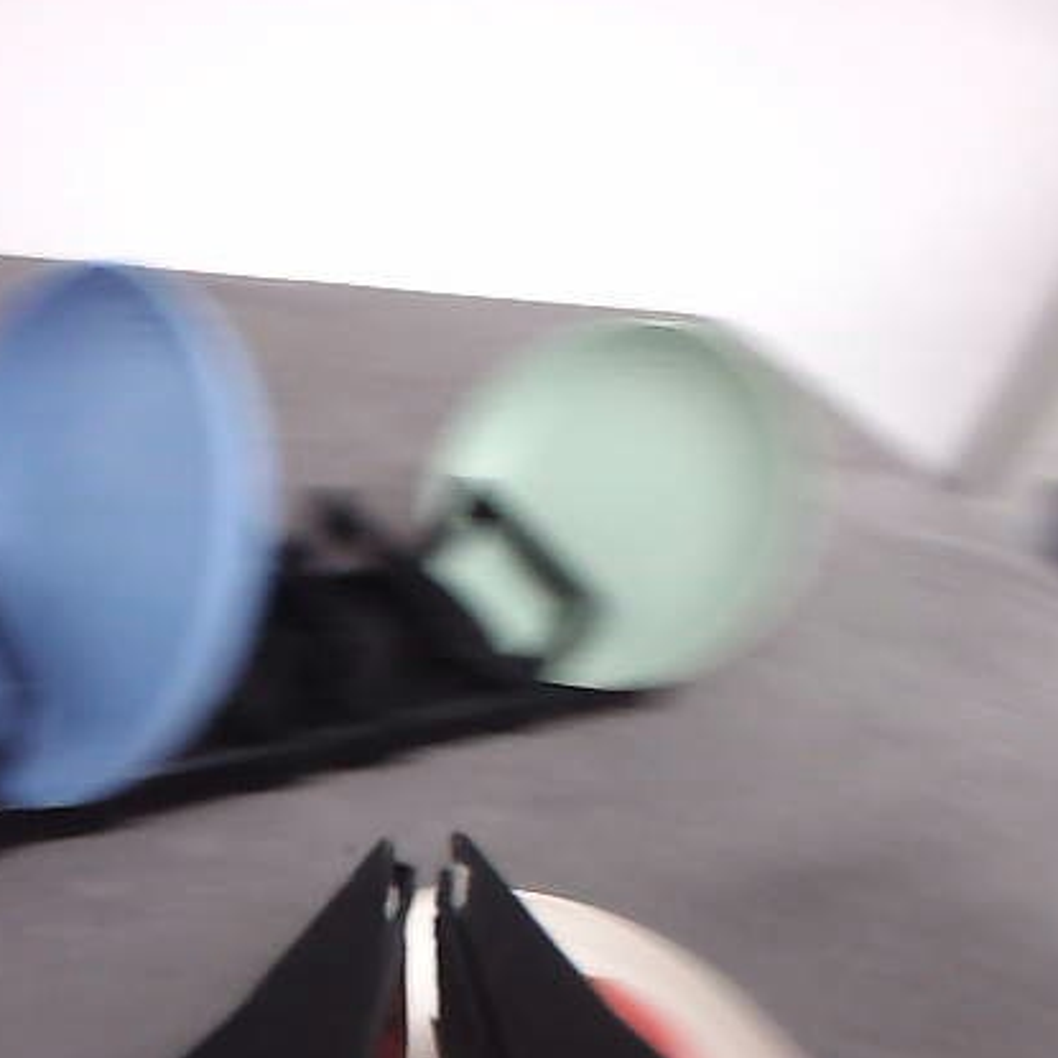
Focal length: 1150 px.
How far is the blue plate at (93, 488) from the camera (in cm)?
42.3
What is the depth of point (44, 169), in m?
0.774
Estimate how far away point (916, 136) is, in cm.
122.7
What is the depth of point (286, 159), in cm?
86.5
